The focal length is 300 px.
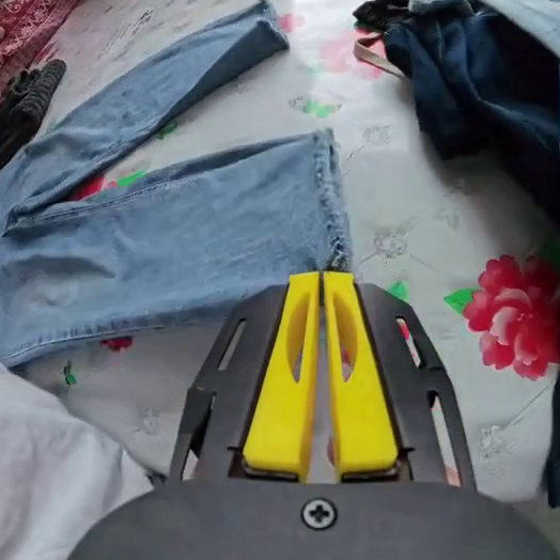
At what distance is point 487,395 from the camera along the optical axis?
0.789 feet

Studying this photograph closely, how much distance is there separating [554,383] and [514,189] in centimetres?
22.0

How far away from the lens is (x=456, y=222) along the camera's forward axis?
0.937 ft

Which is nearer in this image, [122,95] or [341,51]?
[341,51]

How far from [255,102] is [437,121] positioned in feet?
0.864

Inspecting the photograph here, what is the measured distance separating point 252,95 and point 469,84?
0.309 m

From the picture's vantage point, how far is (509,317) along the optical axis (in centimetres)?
24.9

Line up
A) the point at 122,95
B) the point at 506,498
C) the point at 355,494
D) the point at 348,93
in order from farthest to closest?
the point at 122,95 > the point at 348,93 > the point at 506,498 > the point at 355,494

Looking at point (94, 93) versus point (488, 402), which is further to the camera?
point (94, 93)

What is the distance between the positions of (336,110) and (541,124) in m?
0.254

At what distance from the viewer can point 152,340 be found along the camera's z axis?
14.25 inches

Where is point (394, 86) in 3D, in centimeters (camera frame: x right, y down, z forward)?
(15.2, -26.8, 34.5)

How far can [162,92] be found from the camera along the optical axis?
0.482 meters

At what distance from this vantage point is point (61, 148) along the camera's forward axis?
1.830 feet

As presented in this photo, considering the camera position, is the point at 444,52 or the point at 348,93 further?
the point at 348,93

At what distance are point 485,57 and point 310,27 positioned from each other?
331mm

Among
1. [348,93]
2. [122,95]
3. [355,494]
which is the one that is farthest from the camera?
[122,95]

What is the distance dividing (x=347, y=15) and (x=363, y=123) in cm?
27.7

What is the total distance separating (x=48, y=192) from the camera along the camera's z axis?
488 millimetres

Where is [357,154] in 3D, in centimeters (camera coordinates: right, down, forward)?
(9.2, -15.2, 33.8)

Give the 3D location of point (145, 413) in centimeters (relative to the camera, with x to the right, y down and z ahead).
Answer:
(-17.4, 16.8, 34.6)

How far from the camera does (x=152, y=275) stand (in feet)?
1.142

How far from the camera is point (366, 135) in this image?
0.340 metres
